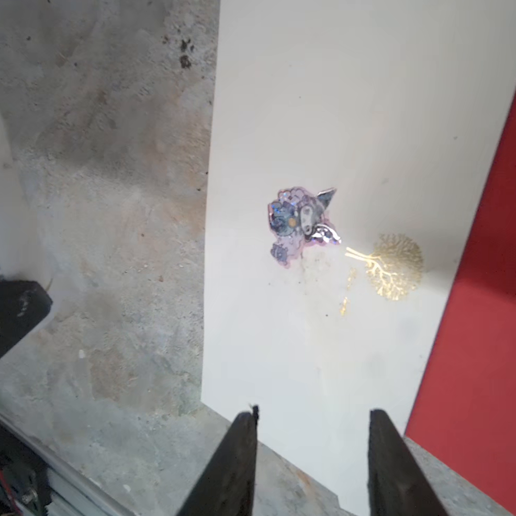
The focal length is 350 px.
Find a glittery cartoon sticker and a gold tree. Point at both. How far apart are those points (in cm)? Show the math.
Glittery cartoon sticker: at (301, 224), depth: about 14.7 cm
Gold tree: at (395, 265), depth: about 13.2 cm
Offset in the image plane: about 3.8 cm
Depth offset = 14.7 - 13.2 = 1.5 cm
Distance = sqrt(offset in the image plane^2 + depth offset^2) = sqrt(3.8^2 + 1.5^2) = 4.1 cm
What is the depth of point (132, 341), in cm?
22.7
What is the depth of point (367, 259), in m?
0.136
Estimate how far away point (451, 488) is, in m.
0.151
